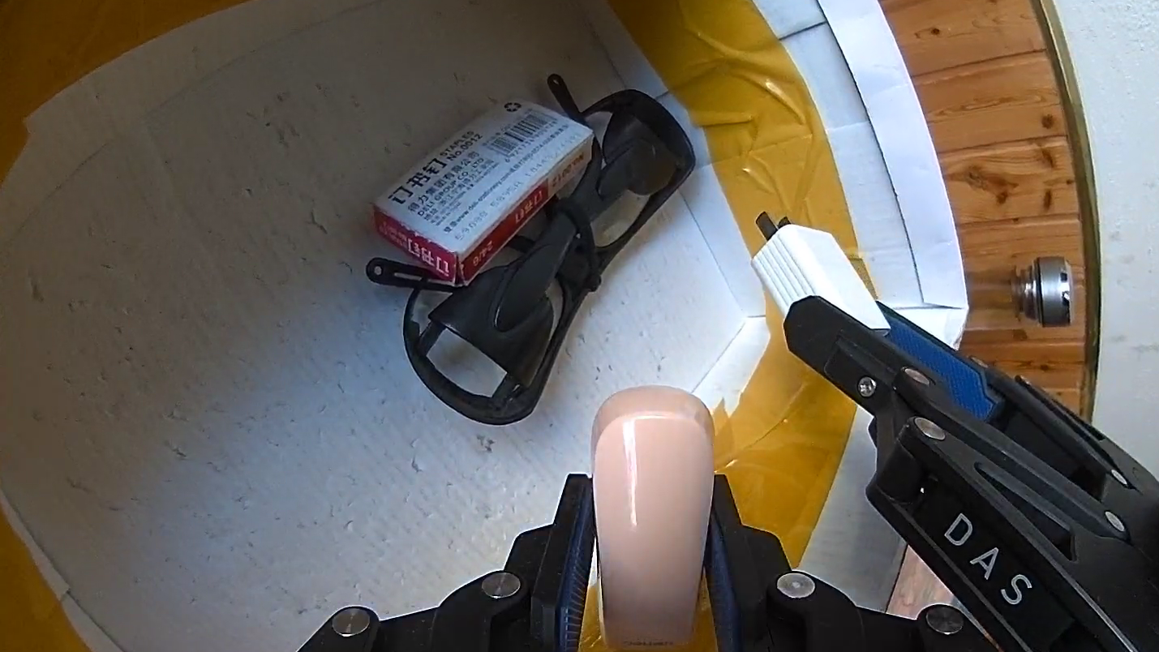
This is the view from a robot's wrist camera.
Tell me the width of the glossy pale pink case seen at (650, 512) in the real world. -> Something like 2.2 centimeters.
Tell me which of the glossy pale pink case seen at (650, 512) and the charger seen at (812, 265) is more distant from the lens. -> My answer is the charger.
